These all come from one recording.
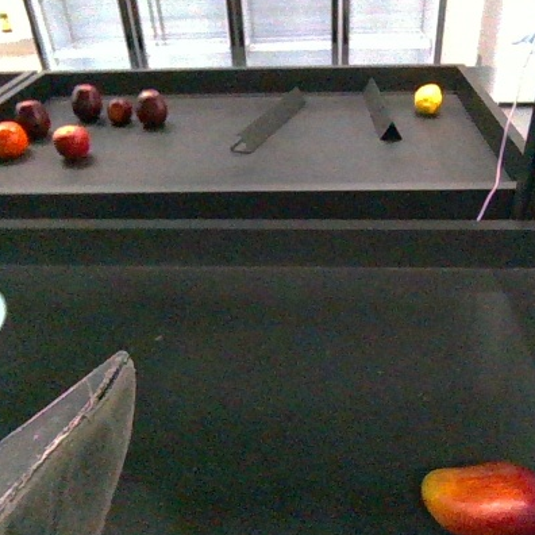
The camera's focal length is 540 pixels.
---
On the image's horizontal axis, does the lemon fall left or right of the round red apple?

right

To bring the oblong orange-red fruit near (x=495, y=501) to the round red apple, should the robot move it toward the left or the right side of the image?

left

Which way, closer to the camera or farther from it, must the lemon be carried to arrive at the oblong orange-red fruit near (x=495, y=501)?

closer

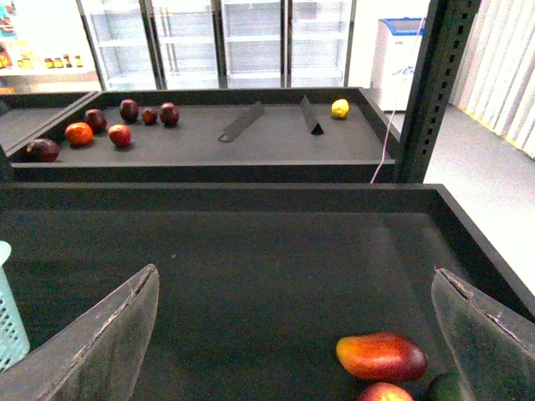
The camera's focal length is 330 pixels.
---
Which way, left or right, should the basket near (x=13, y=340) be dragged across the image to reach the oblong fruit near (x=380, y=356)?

right

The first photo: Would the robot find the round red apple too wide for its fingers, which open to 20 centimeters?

no

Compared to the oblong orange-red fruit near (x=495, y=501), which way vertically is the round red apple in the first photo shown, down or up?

up

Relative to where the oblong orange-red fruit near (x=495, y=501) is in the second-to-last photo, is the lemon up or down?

up

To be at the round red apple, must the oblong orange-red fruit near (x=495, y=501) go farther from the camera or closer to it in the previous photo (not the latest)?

farther

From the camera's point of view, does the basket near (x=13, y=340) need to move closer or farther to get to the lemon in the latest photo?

farther

